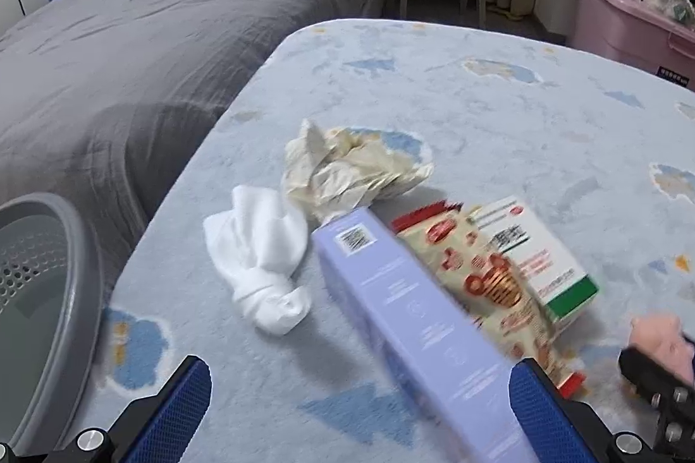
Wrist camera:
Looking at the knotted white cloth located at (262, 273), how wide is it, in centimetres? 5.5 cm.
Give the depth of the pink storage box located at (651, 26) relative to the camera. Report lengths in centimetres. 69.7 cm.
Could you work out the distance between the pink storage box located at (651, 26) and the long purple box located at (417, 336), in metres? 1.150 m.
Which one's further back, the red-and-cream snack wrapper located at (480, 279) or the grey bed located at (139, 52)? The grey bed.
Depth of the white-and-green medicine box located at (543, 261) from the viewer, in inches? 7.6 in.
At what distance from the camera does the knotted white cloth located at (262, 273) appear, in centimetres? 20.2 cm.
